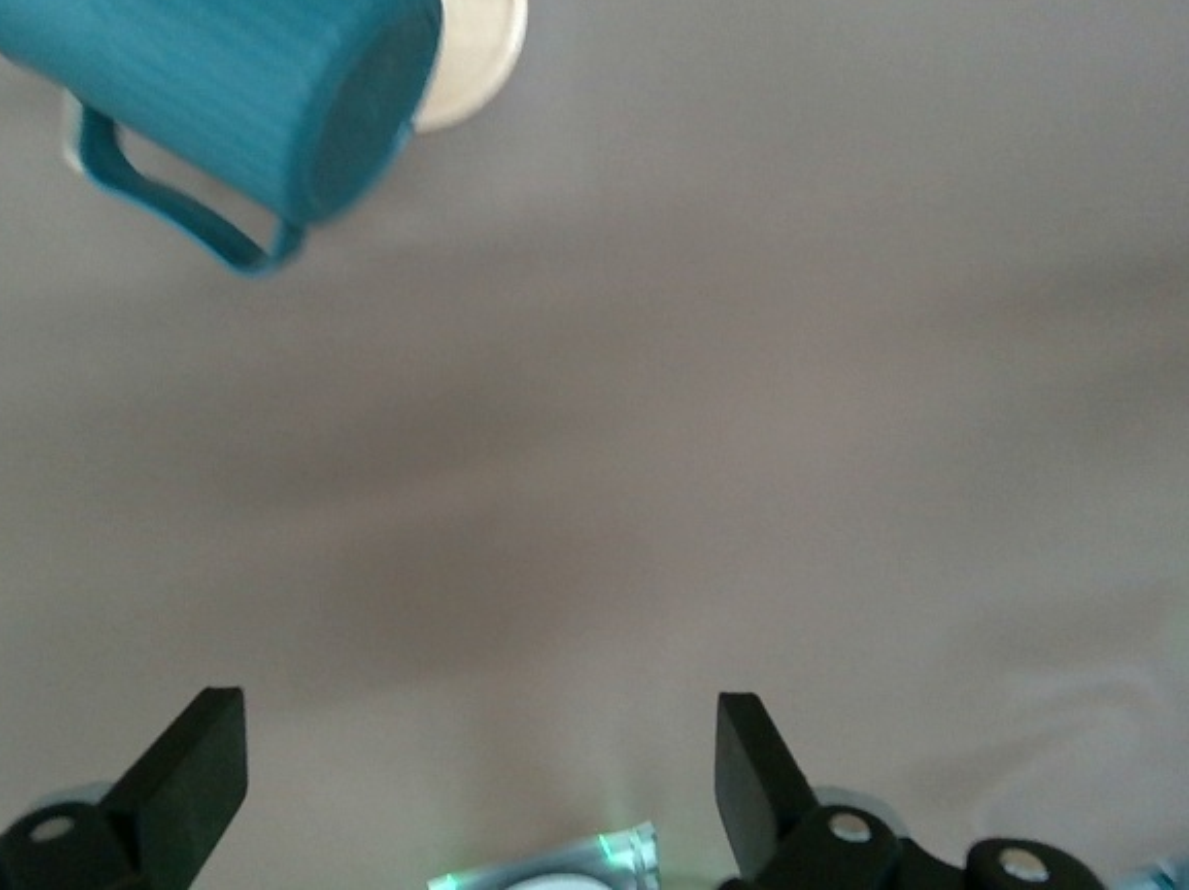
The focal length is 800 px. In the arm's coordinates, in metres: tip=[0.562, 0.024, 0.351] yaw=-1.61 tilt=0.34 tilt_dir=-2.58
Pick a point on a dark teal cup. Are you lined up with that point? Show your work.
Dark teal cup: at (244, 33)
Where the gripper would land: (405, 308)
Offset right in the picture ≈ -0.040 m
Offset up in the picture ≈ 0.133 m
Picture right, in the arm's axes = (cos(yaw), sin(yaw)) = (cos(-1.61), sin(-1.61)) = (-0.039, -0.999)
Picture up, in the arm's axes = (-sin(yaw), cos(yaw)) = (0.999, -0.039)
Move = offset right × picture right + offset up × picture up = -0.040 × (-0.039, -0.999) + 0.133 × (0.999, -0.039) = (0.134, 0.035) m
Target = tip + move = (0.562, 0.024) + (0.134, 0.035) = (0.696, 0.059) m
Distance to move = √(0.134² + 0.035²) = 0.138 m
Lined up (within 0.02 m)? 0.138 ≥ 0.02, so no
